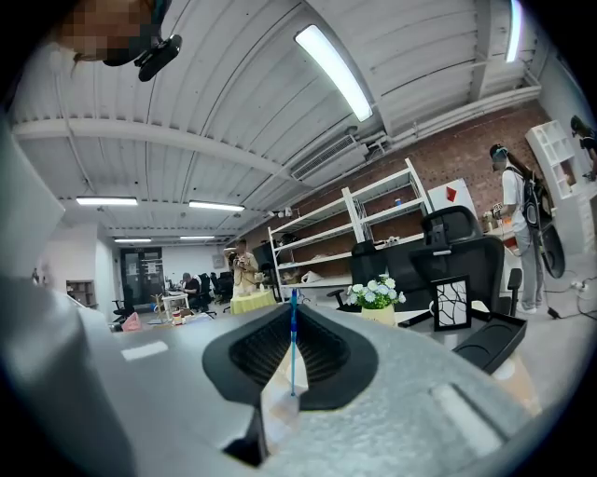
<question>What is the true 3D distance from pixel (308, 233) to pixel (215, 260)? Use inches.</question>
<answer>154 in</answer>
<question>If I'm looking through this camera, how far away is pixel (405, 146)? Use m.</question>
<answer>1.87 m</answer>
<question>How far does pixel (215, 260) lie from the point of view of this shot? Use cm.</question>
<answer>497 cm</answer>
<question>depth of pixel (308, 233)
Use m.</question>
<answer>3.26 m</answer>
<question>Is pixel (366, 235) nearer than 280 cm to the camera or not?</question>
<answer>yes</answer>
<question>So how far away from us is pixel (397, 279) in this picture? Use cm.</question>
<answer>130 cm</answer>
